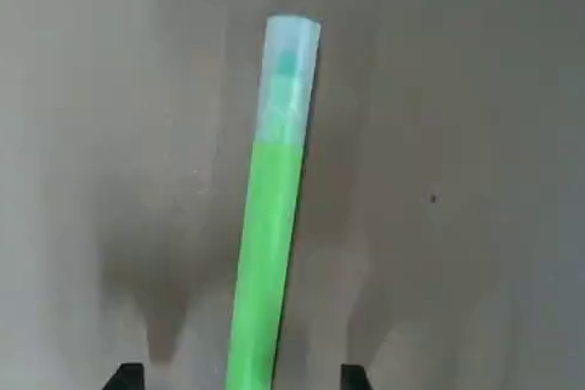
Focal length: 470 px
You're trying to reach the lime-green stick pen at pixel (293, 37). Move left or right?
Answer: Right
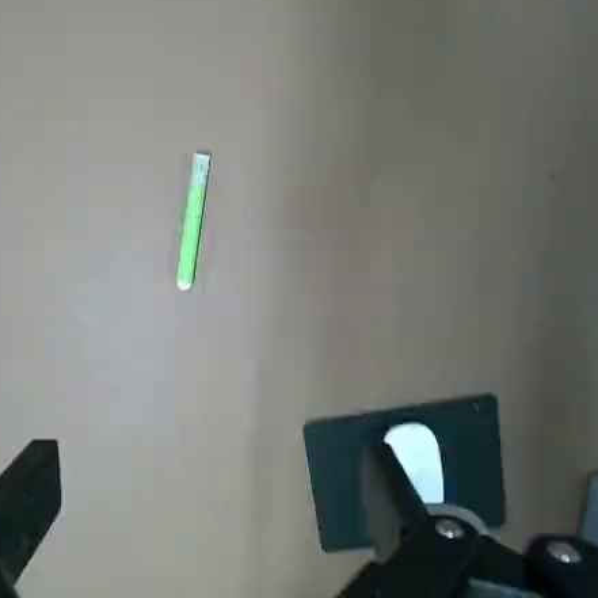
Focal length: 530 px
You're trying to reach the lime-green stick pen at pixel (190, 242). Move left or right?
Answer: Left
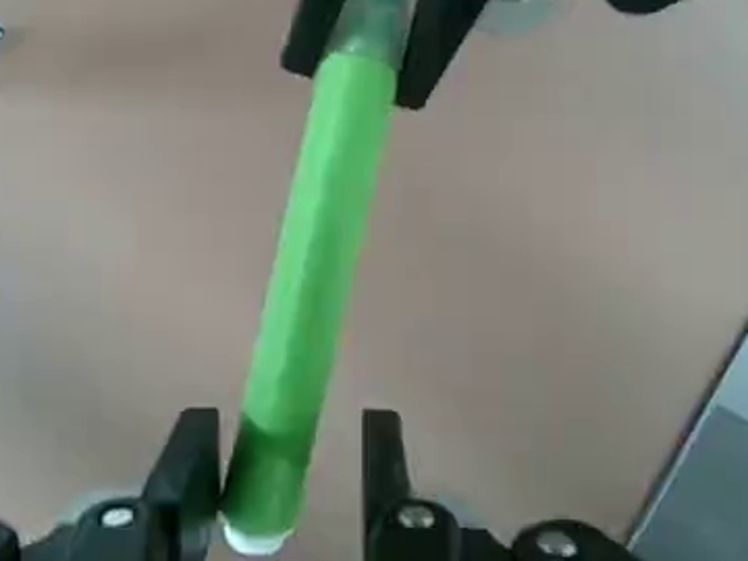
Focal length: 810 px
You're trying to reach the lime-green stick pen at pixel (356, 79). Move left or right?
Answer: Right
